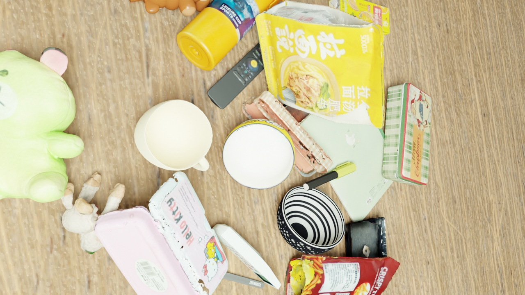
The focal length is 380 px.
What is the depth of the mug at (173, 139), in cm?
55.6
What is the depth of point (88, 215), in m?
0.474
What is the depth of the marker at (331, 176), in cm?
69.2
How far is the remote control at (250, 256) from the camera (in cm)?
61.9
